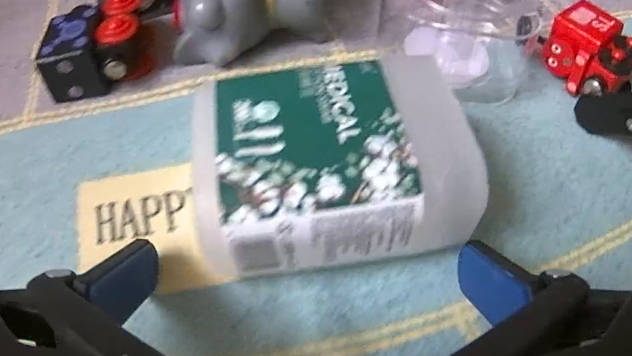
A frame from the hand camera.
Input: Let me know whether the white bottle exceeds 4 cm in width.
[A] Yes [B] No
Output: A
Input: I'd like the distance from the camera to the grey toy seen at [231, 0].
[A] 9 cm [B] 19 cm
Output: B
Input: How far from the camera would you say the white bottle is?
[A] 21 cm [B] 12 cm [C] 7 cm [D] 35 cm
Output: B
